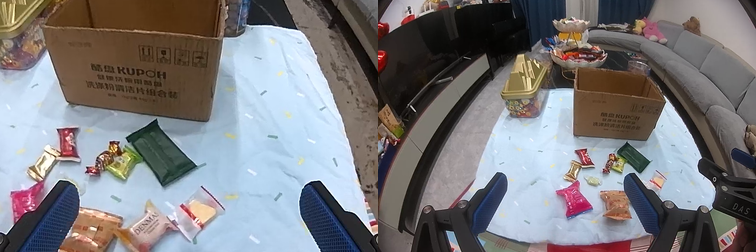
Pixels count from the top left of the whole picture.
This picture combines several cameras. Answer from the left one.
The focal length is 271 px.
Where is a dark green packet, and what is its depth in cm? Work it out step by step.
Pixel: (160, 151)
Endpoints: (146, 164), (174, 143)
Size in the image = √((174 - 146)² + (164 - 143)²) = 35 px
Actual size ≈ 4.7 cm
Depth = focal length × actual size / size in the image = 271 × 4.7 / 35 = 36.4 cm
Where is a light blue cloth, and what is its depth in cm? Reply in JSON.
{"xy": [273, 151], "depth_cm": 36.9}
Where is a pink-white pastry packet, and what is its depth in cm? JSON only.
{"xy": [146, 228], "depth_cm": 26.8}
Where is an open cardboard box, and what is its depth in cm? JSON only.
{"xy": [137, 67], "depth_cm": 33.1}
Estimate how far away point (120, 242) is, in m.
0.277
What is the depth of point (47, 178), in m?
0.323
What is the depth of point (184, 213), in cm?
30.3
